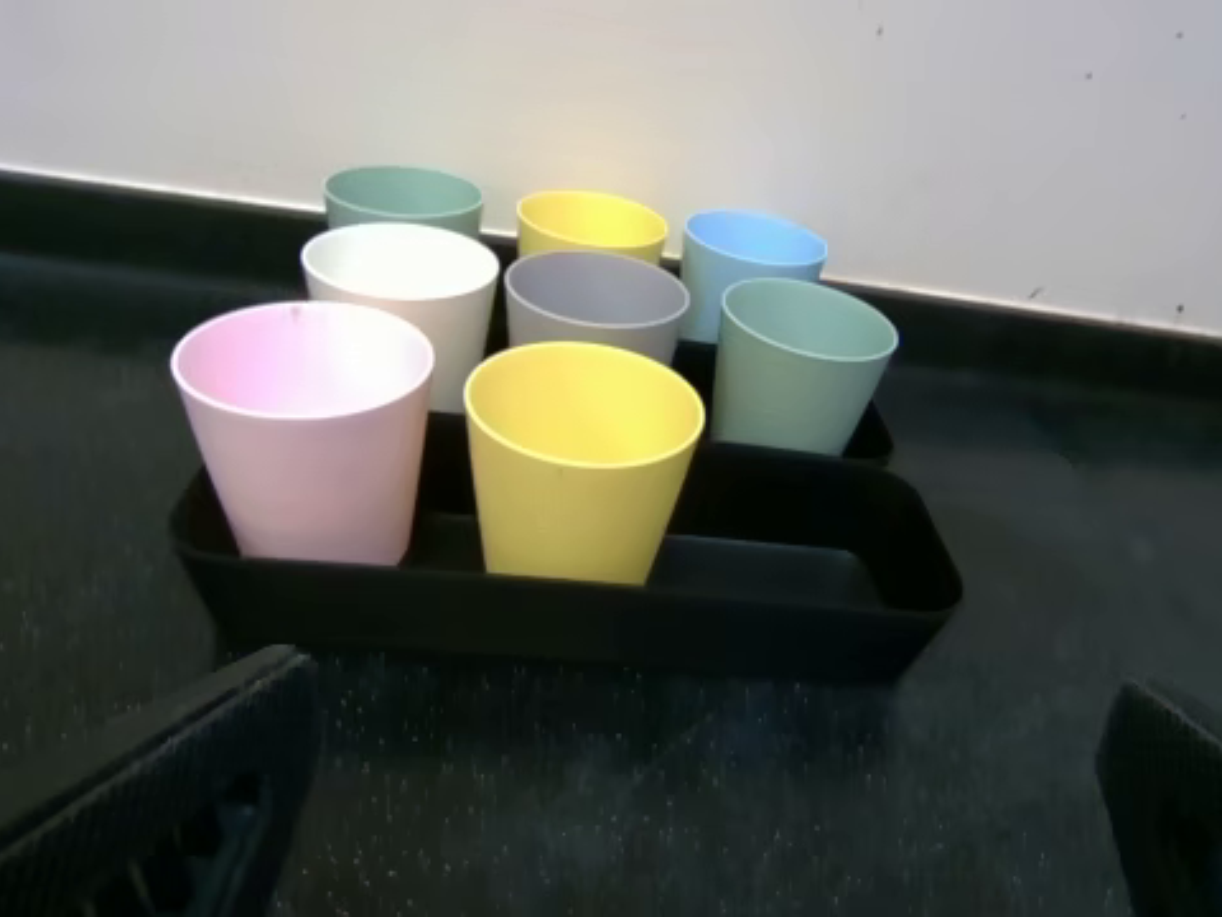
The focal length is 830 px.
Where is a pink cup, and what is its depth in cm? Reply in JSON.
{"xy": [304, 373], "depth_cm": 28.8}
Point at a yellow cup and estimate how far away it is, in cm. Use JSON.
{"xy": [586, 411], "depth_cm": 29.8}
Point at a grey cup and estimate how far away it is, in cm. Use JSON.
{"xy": [596, 296], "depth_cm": 37.5}
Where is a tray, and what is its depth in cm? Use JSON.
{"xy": [828, 559], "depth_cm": 36.0}
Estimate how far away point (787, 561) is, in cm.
35.5
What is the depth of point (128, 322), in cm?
43.1
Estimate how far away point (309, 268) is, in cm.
31.6
